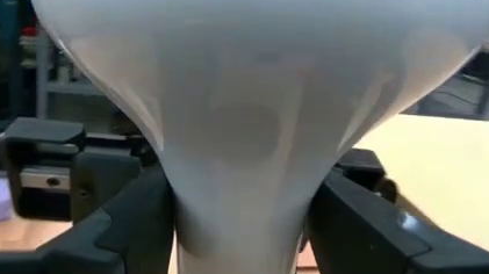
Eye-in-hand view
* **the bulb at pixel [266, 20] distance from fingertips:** 6 cm
